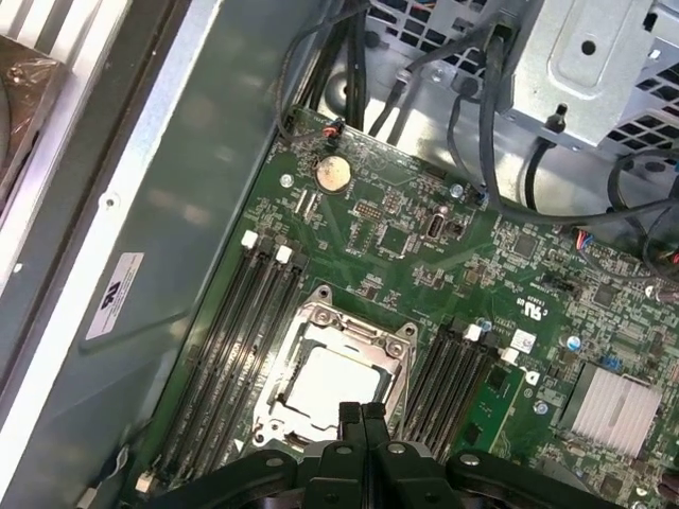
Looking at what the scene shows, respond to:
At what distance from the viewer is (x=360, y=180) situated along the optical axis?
249mm

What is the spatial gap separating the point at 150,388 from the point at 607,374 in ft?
0.868

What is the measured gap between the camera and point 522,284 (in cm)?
25.2

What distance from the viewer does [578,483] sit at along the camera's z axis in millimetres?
201

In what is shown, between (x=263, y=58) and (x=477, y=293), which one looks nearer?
(x=263, y=58)

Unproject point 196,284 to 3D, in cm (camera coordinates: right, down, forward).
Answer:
(-7.6, 1.4, 22.8)

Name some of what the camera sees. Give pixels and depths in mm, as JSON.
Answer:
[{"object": "cpu", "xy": [326, 386], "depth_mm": 241}, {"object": "coin battery", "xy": [334, 172], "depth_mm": 242}, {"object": "cover", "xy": [357, 337], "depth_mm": 244}]

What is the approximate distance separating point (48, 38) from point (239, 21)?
0.223 meters

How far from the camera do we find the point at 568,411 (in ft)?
0.819

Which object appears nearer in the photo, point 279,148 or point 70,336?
point 70,336

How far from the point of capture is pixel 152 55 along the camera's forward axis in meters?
0.098

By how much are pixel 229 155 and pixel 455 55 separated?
0.150m

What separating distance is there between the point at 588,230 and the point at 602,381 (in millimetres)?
92

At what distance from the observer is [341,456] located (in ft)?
0.351

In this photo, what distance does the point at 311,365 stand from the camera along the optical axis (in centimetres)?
24.0

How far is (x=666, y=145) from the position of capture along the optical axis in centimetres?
24.1

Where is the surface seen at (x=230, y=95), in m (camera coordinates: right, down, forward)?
(-0.038, -0.058, 0.148)

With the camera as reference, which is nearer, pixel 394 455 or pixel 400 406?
pixel 394 455
